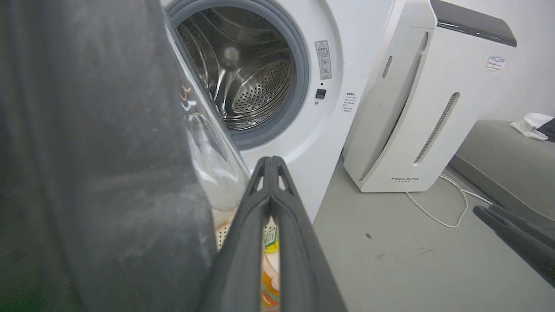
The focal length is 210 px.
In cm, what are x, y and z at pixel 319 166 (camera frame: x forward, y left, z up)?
(59.3, -12.4, -4.8)

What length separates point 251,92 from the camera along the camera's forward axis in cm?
83.8

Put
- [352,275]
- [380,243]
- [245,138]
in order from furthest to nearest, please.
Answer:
[380,243] > [352,275] > [245,138]

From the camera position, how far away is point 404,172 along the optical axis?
0.91m

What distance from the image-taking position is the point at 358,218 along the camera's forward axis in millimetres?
834

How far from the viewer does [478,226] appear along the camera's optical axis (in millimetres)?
877

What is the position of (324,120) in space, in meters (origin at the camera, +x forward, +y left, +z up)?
(0.526, -0.123, 0.071)

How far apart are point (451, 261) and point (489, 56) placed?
0.70 metres

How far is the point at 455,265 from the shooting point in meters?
0.71

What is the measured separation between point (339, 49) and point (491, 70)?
2.082 feet

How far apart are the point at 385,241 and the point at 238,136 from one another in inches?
25.67

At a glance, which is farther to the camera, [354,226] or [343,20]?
[354,226]

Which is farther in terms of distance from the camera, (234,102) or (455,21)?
(234,102)

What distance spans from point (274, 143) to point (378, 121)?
20.52 inches

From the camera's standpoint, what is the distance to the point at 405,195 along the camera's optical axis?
3.288 ft

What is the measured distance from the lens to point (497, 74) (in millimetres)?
673

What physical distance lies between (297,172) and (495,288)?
0.78 meters

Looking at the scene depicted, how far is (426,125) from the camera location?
0.76 m

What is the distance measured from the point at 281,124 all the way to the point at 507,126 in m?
1.47

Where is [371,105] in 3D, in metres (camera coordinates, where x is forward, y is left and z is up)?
(0.887, -0.408, 0.183)

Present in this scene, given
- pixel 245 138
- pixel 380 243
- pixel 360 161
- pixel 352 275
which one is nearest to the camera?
pixel 245 138

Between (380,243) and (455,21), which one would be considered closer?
(455,21)

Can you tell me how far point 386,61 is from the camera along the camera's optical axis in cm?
80.2
